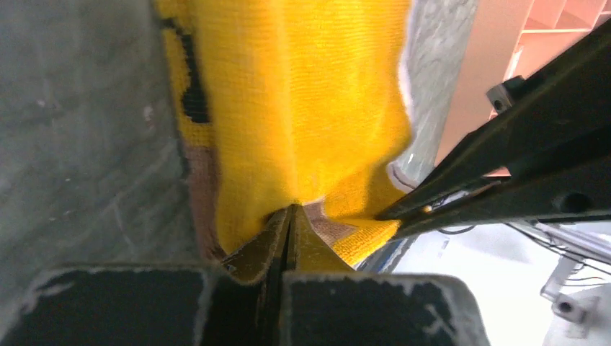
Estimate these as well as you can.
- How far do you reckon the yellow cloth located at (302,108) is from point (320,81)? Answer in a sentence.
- The actual distance between the yellow cloth located at (302,108) and point (320,81) is close to 14 millimeters.
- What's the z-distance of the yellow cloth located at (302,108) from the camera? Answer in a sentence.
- Looking through the camera, the yellow cloth located at (302,108) is about 126 millimeters away.
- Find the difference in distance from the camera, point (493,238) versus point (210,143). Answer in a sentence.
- With point (210,143) set to zero depth, point (493,238) sits at 937 millimeters.
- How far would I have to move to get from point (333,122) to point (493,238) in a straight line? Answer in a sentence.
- The Euclidean distance from point (333,122) to point (493,238) measures 1121 millimeters.
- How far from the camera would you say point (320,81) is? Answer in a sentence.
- In this image, the depth of point (320,81) is roughly 127 millimeters.
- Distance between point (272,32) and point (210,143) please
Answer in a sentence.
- The direct distance between point (272,32) and point (210,143) works out to 40 millimeters.
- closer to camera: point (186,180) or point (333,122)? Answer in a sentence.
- Weighing point (186,180) against point (333,122) for camera distance, the nearer is point (186,180).
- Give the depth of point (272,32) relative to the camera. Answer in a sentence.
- Point (272,32) lies at roughly 95 millimeters from the camera.
